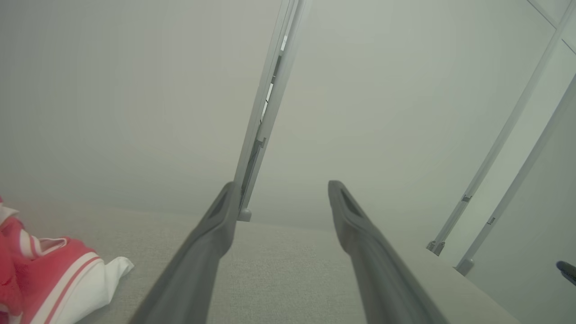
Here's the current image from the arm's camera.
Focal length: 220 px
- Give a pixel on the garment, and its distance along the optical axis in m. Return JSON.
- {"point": [49, 274], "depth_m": 0.193}
